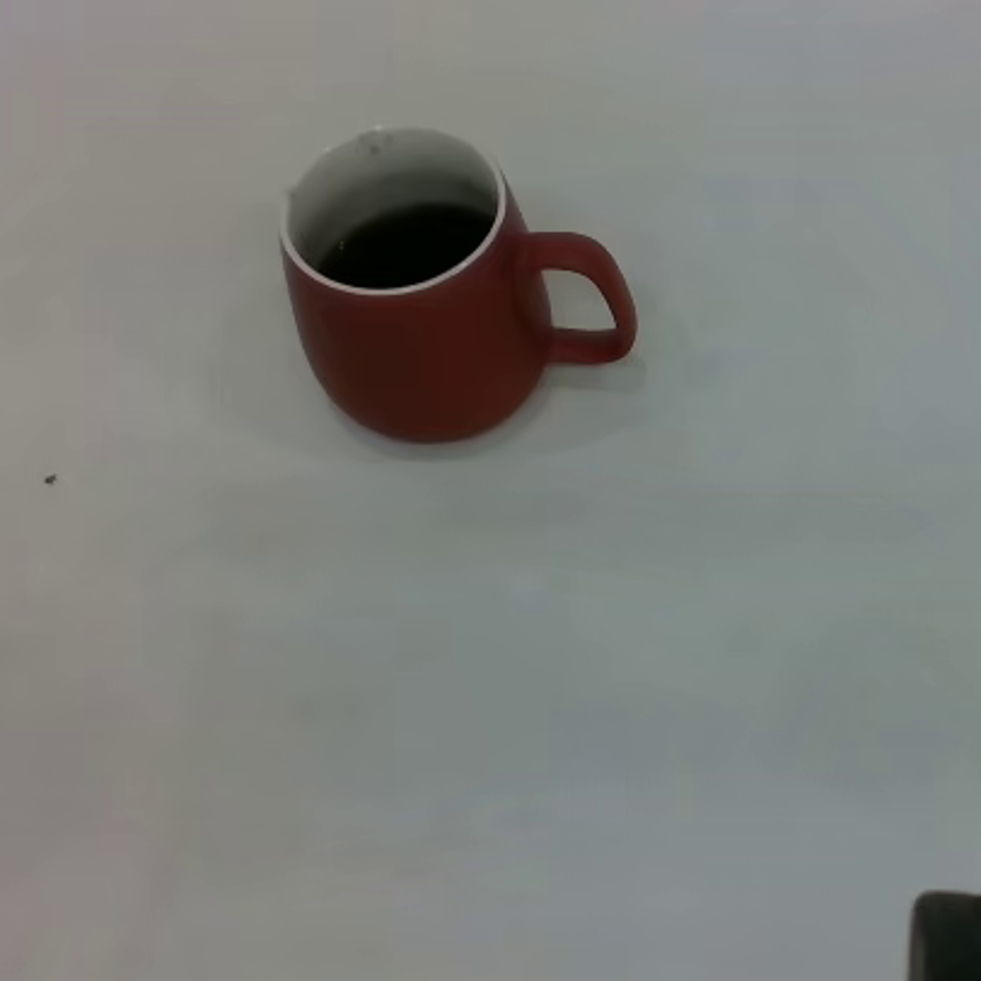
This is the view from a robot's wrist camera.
I'd like to know the width of the red cup. -> 9.4 cm
